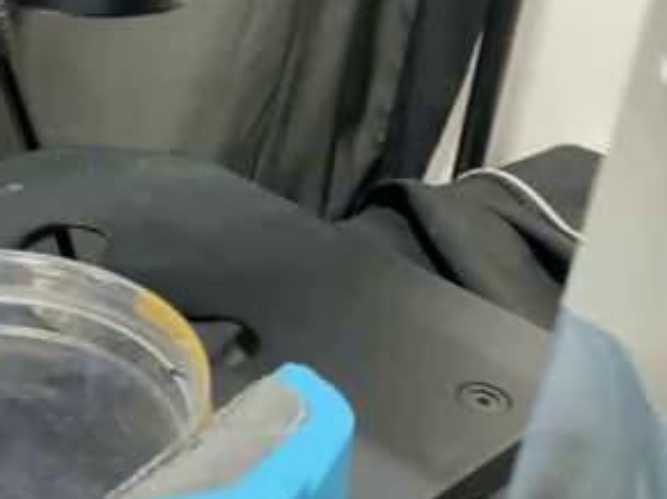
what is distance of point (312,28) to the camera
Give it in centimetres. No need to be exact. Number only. 111
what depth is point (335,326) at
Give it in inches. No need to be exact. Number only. 10
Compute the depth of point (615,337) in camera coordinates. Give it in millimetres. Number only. 118
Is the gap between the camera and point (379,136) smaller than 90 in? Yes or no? yes
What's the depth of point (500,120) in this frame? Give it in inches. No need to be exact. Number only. 47
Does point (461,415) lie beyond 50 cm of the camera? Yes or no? no
